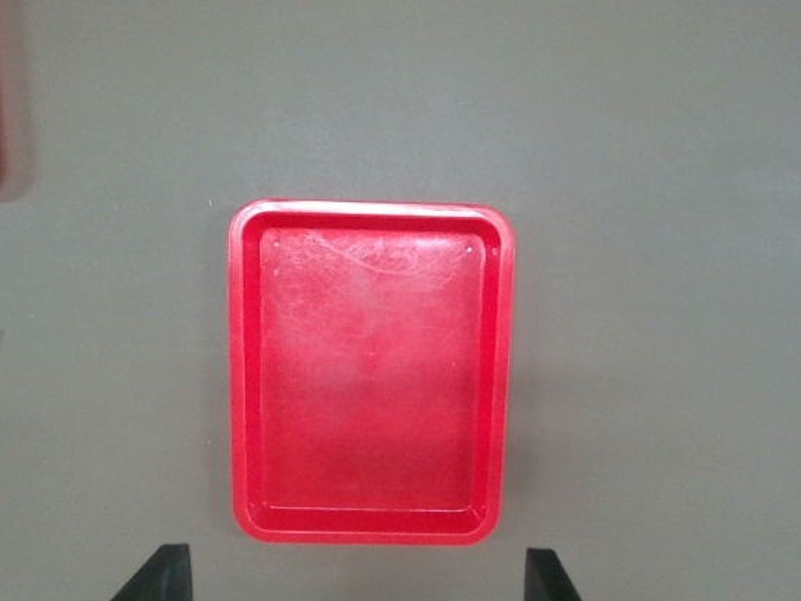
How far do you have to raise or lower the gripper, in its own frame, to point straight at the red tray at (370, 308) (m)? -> It's 0.058 metres up.
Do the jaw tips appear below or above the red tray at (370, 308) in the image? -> In the image, the jaw tips are below the red tray at (370, 308).
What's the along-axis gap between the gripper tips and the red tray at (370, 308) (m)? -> Something like 0.406 metres.
